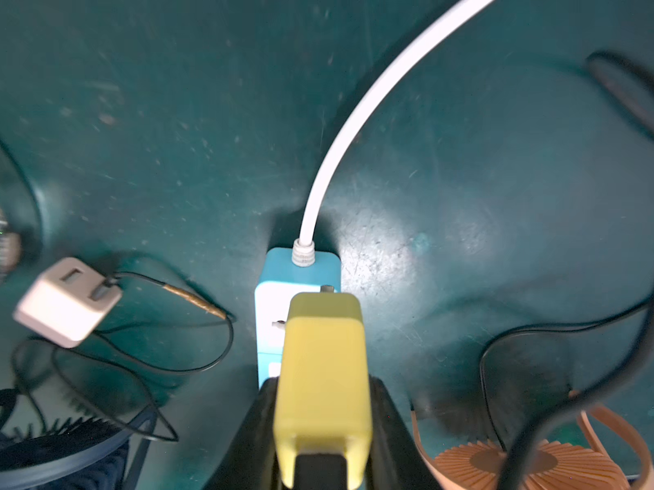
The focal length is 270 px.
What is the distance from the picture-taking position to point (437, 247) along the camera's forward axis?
17.7 cm

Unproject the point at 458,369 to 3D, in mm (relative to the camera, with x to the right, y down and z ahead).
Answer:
(106, 94, 230)

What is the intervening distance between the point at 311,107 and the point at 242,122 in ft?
0.121

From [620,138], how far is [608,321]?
124 mm

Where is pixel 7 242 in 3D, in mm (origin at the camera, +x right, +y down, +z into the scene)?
(-193, -1, 154)

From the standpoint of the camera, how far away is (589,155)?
151 millimetres

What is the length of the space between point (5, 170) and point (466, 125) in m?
0.253

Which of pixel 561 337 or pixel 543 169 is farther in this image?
pixel 561 337

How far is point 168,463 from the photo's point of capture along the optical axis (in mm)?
313

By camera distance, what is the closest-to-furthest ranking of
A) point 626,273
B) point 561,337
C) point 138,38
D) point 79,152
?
1. point 138,38
2. point 79,152
3. point 626,273
4. point 561,337

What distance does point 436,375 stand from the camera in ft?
0.770

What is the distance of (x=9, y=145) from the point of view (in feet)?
0.472

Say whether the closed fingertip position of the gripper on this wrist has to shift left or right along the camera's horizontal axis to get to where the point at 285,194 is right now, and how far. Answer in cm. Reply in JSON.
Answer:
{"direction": "left", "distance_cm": 1.9}

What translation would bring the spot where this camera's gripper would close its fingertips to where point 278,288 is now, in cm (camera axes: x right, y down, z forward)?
(-2.1, -2.7, 5.2)

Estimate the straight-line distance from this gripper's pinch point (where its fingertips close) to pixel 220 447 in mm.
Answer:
276

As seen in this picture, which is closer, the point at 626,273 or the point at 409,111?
the point at 409,111

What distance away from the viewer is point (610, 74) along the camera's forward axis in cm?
13.4

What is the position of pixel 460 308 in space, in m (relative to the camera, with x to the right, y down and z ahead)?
(0.094, 0.041, 0.201)

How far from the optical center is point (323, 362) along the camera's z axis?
0.080 metres

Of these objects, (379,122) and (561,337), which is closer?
(379,122)

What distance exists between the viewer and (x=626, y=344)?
0.216m

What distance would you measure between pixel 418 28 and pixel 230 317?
0.650ft

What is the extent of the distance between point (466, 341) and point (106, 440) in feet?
0.907

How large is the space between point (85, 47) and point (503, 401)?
1.200 ft

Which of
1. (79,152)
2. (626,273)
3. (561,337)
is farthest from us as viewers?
(561,337)

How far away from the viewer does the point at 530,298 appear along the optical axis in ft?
0.644

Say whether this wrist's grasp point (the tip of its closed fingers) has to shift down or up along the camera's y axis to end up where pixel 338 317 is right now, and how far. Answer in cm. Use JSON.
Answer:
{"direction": "up", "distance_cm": 2.8}
